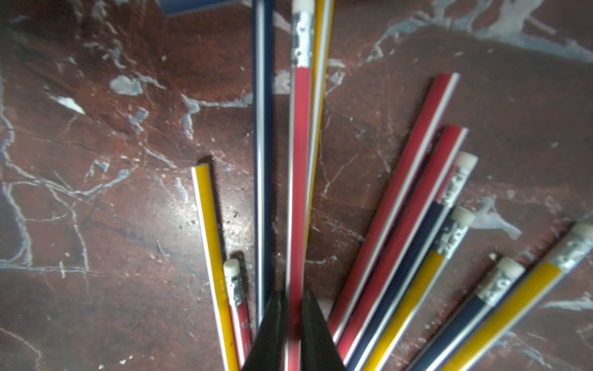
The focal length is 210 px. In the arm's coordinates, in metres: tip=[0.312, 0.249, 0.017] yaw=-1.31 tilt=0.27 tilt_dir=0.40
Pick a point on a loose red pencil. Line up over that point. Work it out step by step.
Loose red pencil: at (242, 321)
Spot straight below the gripper: (292, 301)
Error right in the picture ≈ -0.024 m
Error up in the picture ≈ -0.012 m
Picture right, in the arm's axes = (cos(yaw), sin(yaw)) = (cos(-1.31), sin(-1.31)) = (0.258, -0.966)
Picture up, in the arm's axes = (-sin(yaw), cos(yaw)) = (0.966, 0.258)
Move = error right * picture right + error up * picture up = -0.024 * (0.258, -0.966) + (-0.012) * (0.966, 0.258) = (-0.018, 0.020) m
Goal = tip + move = (0.312, 0.249) + (-0.018, 0.020) = (0.294, 0.269) m
Distance to move = sqrt((-0.018)^2 + 0.020^2) = 0.027 m
Already lined up (within 0.02 m)? 0.027 >= 0.02, so no
